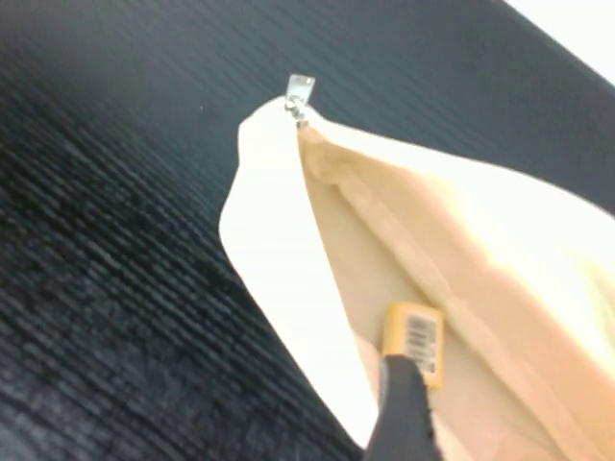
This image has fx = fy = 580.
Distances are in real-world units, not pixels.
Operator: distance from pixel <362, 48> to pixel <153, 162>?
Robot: roughly 11.5cm
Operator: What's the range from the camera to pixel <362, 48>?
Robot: roughly 28.5cm
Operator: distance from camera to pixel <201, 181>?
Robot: roughly 26.6cm
